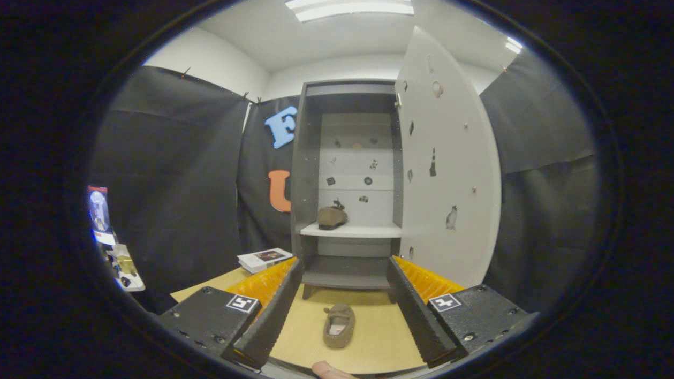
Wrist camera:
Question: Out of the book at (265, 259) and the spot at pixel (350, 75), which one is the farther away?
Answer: spot at pixel (350, 75)

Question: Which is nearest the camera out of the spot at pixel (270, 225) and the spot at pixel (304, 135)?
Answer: spot at pixel (304, 135)

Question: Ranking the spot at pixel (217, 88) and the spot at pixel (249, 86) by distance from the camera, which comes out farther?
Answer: spot at pixel (249, 86)

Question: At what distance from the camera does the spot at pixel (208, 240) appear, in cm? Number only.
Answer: 87.2

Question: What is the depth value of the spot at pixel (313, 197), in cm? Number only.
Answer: 74.7

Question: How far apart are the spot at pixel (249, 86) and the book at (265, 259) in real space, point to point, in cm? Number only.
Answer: 217.4

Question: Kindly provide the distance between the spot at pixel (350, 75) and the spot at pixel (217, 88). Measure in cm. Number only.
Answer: 138.7

